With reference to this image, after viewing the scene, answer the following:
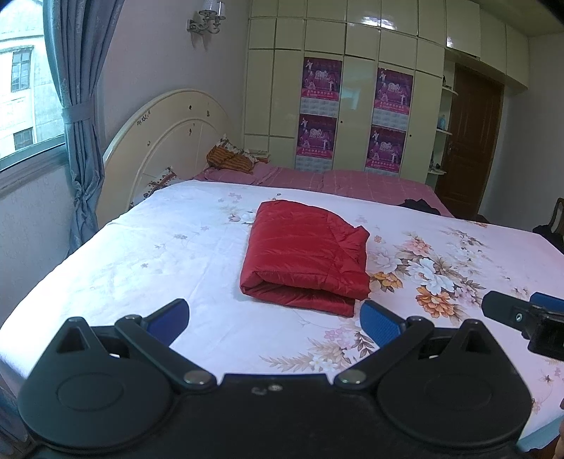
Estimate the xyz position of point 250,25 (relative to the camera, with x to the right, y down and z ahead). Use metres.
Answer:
(-0.289, -2.199, 1.977)

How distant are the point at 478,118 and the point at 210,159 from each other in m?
3.246

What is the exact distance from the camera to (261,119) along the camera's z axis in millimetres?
2483

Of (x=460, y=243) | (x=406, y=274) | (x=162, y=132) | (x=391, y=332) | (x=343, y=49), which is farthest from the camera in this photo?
(x=343, y=49)

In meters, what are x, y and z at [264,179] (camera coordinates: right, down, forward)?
(-0.105, -0.452, 1.880)

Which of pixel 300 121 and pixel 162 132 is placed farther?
pixel 300 121

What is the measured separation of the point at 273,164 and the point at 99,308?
251.6 cm

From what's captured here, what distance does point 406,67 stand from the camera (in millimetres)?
1955

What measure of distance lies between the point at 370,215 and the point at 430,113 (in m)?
2.243

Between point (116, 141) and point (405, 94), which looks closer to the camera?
point (116, 141)

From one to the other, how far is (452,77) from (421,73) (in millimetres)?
766

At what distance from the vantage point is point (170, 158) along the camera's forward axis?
1339 millimetres

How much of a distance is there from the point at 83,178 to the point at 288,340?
3.004 ft

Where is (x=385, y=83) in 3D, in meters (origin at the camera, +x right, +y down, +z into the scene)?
(1.058, -1.568, 2.089)

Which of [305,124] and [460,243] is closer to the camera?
[460,243]

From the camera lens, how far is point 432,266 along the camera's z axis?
55.8 centimetres

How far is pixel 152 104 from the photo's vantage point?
3.475 feet

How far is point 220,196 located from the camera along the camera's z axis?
82.2 centimetres

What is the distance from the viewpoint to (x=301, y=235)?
495mm

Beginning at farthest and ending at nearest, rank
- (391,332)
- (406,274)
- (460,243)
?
1. (460,243)
2. (406,274)
3. (391,332)

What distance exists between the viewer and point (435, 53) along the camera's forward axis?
1.795m

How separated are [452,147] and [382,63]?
1.413 meters

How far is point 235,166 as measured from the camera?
188.7 cm
